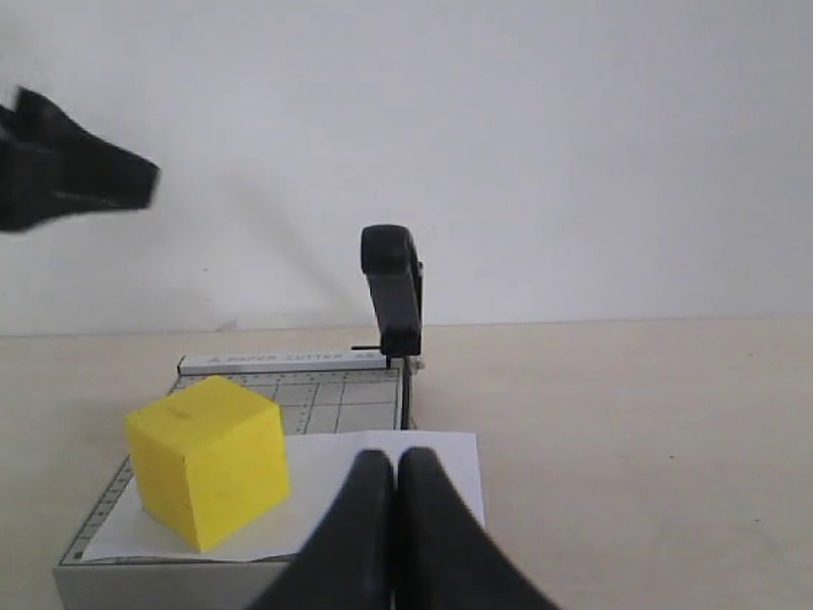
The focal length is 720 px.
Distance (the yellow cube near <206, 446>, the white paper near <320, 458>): 9.8 cm.
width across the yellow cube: 9.0 cm.
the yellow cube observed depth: 36.7 cm.
